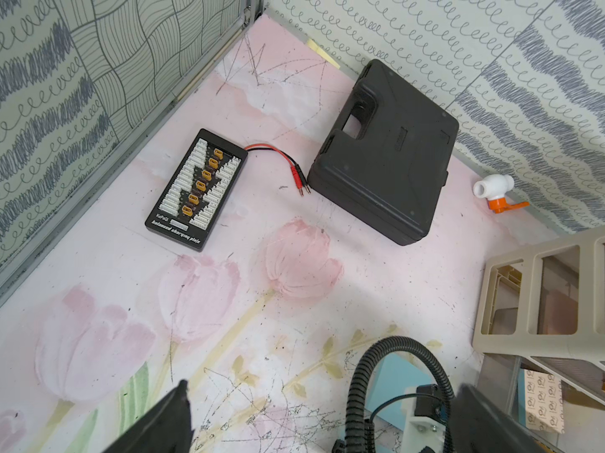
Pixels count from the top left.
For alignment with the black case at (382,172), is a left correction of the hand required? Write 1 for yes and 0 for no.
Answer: 0
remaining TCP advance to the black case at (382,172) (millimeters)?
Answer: 332 mm.
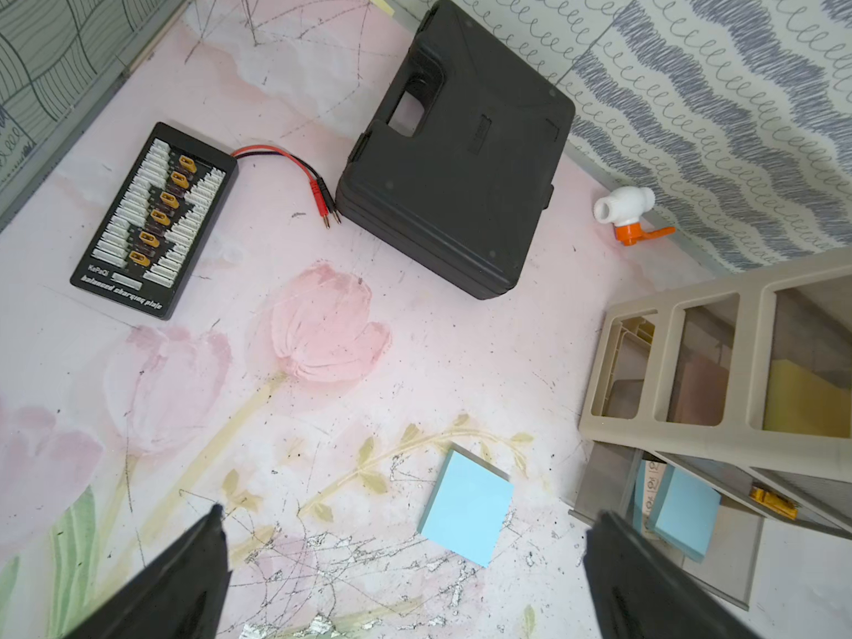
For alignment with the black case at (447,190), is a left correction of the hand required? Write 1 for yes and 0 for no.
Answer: 0
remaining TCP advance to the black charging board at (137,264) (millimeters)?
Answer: 222 mm.
